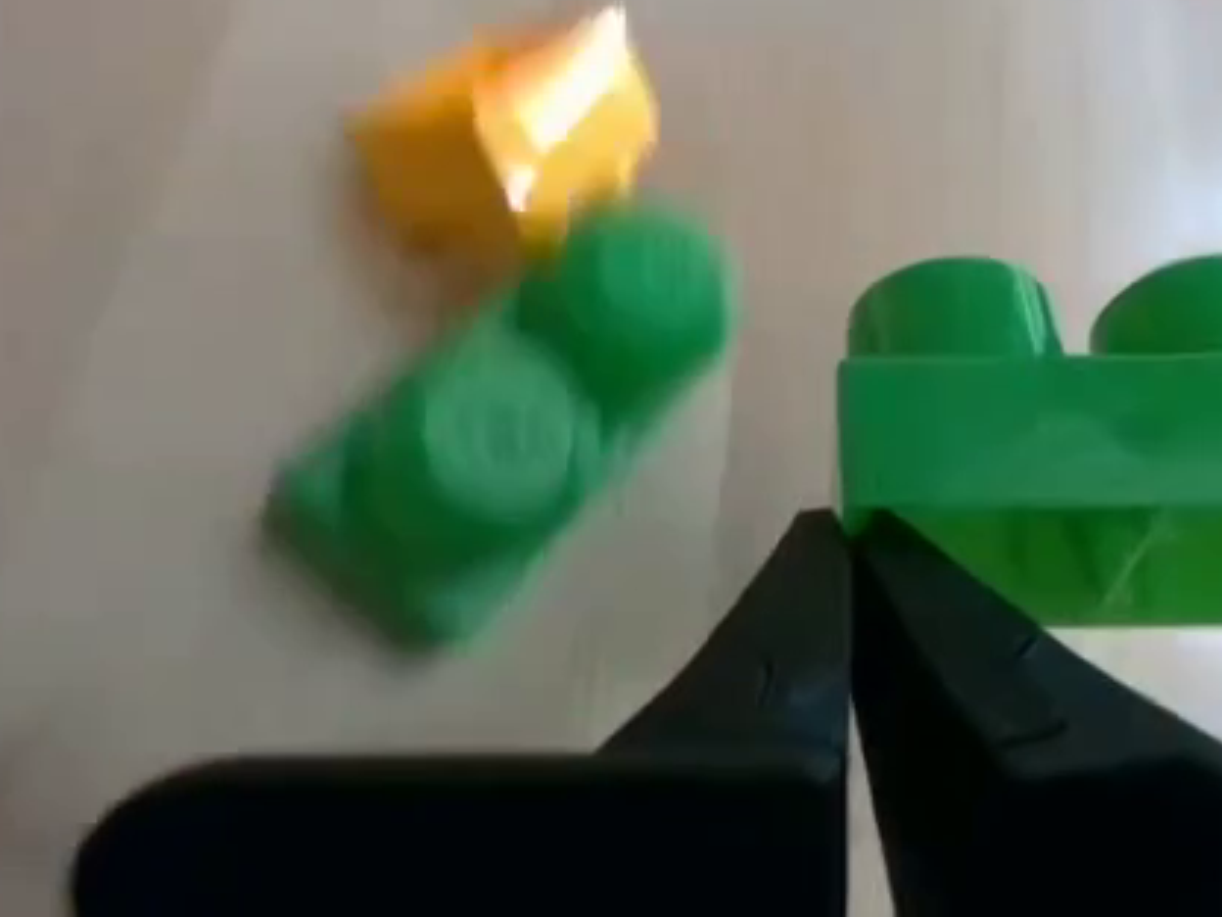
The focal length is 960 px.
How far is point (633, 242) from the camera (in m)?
0.13
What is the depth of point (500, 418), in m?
0.11
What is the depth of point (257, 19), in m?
0.16
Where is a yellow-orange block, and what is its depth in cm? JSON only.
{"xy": [509, 136], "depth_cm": 12.9}
